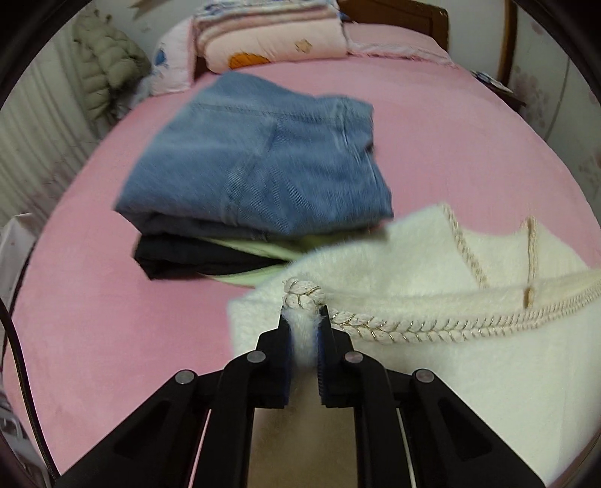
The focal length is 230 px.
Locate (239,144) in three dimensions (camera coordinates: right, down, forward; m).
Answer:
(-0.064, -0.117, 0.222)

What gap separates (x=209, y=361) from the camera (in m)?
0.183

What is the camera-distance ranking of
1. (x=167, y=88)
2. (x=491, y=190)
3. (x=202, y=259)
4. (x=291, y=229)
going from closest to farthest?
1. (x=291, y=229)
2. (x=202, y=259)
3. (x=491, y=190)
4. (x=167, y=88)

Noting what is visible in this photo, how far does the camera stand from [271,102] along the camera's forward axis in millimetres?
268

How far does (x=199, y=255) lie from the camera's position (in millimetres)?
212

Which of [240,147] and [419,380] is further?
[240,147]

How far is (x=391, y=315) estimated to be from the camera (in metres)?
0.153

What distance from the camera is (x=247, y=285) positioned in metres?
0.217

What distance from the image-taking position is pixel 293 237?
19.5 cm

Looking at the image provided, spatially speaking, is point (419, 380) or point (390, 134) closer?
point (419, 380)

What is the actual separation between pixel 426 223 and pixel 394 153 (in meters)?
0.165

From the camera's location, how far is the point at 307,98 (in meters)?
0.273

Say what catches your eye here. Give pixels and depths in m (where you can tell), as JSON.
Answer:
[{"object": "puffy jacket", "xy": [105, 75]}, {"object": "fluffy white sweater", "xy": [470, 357], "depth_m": 0.131}, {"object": "pink bed", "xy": [94, 319]}]

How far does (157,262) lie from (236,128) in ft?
0.585

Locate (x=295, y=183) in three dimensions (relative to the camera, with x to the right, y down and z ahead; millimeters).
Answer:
(-4, -58, 184)

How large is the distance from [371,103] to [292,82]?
0.284 metres

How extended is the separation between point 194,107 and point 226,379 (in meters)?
0.312

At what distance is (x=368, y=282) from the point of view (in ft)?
0.581
